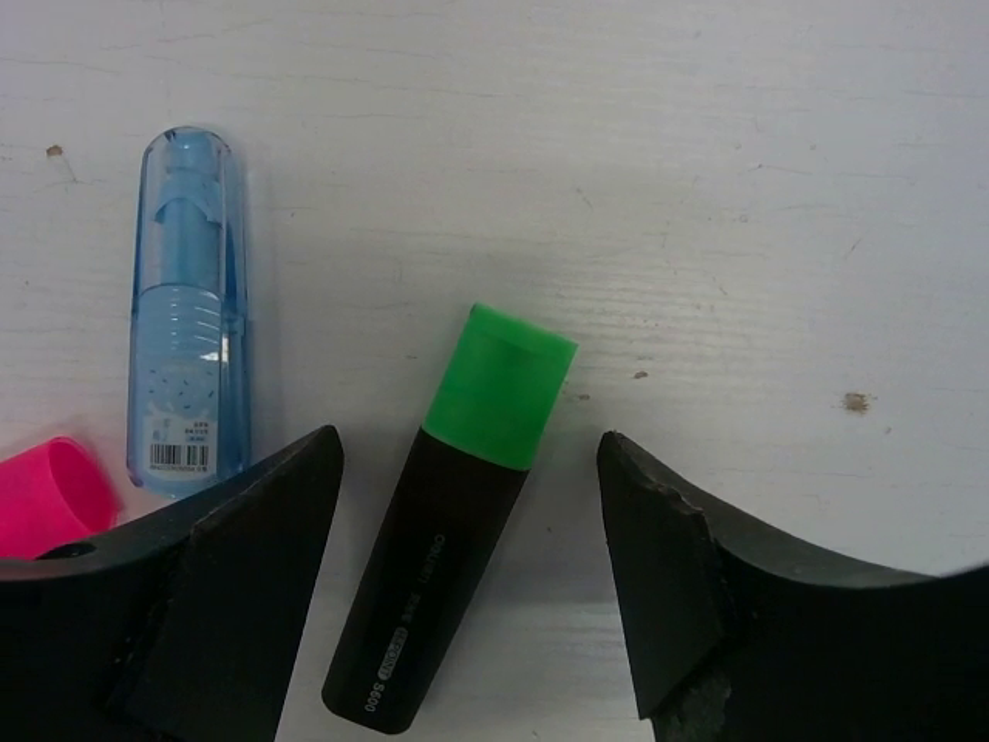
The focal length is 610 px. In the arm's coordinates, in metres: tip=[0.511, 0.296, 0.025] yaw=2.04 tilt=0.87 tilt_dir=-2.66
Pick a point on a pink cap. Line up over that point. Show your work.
Pink cap: at (54, 490)
Going straight down, the gripper lands at: (469, 447)
Offset right in the picture ~ -0.093 m
Offset up in the picture ~ -0.009 m
Picture right, in the arm's axes = (cos(yaw), sin(yaw)) = (cos(2.04), sin(2.04)) = (-0.452, 0.892)
Picture up, in the arm's axes = (-sin(yaw), cos(yaw)) = (-0.892, -0.452)
Move = offset right * picture right + offset up * picture up = -0.093 * (-0.452, 0.892) + (-0.009) * (-0.892, -0.452) = (0.050, -0.079) m
Target = tip + move = (0.511, 0.296) + (0.050, -0.079) = (0.561, 0.217) m
Length of the move = sqrt(0.050**2 + (-0.079)**2) = 0.093 m
Lined up before moving (within 0.02 m)? 0.093 >= 0.02, so no
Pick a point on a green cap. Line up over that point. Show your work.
Green cap: at (490, 384)
Going straight down, the gripper lands at: (469, 447)
Offset right in the picture ~ 0.005 m
Offset up in the picture ~ 0.016 m
Picture right, in the arm's axes = (cos(yaw), sin(yaw)) = (cos(2.04), sin(2.04)) = (-0.452, 0.892)
Picture up, in the arm's axes = (-sin(yaw), cos(yaw)) = (-0.892, -0.452)
Move = offset right * picture right + offset up * picture up = 0.005 * (-0.452, 0.892) + 0.016 * (-0.892, -0.452) = (-0.017, -0.003) m
Target = tip + move = (0.511, 0.296) + (-0.017, -0.003) = (0.494, 0.293) m
Length of the move = sqrt((-0.017)**2 + (-0.003)**2) = 0.017 m
Lined up before moving (within 0.02 m)? 0.017 < 0.02, so yes
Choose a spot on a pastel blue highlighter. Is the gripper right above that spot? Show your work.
Pastel blue highlighter: at (189, 308)
Going straight down, the gripper lands at: (469, 447)
Offset right in the picture ~ -0.063 m
Offset up in the picture ~ 0.032 m
Picture right, in the arm's axes = (cos(yaw), sin(yaw)) = (cos(2.04), sin(2.04)) = (-0.452, 0.892)
Picture up, in the arm's axes = (-sin(yaw), cos(yaw)) = (-0.892, -0.452)
Move = offset right * picture right + offset up * picture up = -0.063 * (-0.452, 0.892) + 0.032 * (-0.892, -0.452) = (0.000, -0.071) m
Target = tip + move = (0.511, 0.296) + (0.000, -0.071) = (0.511, 0.225) m
Length of the move = sqrt(0.000**2 + (-0.071)**2) = 0.071 m
Lined up (within 0.02 m)? 0.071 >= 0.02, so no
